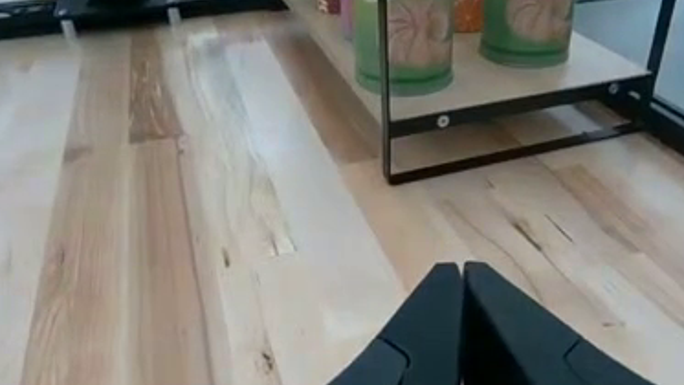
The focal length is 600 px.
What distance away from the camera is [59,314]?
1.010 ft

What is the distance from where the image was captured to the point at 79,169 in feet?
1.39

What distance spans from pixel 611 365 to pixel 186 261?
29.5cm

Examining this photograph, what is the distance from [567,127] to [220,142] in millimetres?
256

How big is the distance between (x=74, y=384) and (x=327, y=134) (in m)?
0.24

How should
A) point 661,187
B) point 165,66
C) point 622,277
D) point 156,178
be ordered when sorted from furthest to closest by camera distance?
point 165,66 → point 156,178 → point 661,187 → point 622,277

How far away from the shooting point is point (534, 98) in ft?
1.26

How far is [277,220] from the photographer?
36.1cm

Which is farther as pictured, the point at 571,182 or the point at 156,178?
the point at 156,178

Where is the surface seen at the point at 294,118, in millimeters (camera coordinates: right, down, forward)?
(-36, -58, 471)

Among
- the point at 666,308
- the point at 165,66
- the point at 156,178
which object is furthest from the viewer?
the point at 165,66

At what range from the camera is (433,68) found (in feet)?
1.26

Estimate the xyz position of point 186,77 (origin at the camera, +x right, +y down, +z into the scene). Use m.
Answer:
(-0.137, -0.102, 0.549)

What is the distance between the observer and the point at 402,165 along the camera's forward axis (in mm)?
397

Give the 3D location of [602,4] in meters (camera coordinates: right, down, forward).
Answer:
(1.534, -1.107, 3.358)

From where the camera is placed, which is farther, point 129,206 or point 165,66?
point 165,66

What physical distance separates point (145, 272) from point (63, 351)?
0.06m

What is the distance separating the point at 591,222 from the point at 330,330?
6.55 inches

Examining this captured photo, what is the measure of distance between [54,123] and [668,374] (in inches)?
17.99

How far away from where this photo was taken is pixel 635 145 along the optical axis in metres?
0.40

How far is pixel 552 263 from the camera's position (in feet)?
1.02

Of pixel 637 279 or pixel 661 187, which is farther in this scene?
pixel 661 187

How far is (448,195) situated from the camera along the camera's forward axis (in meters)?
0.37
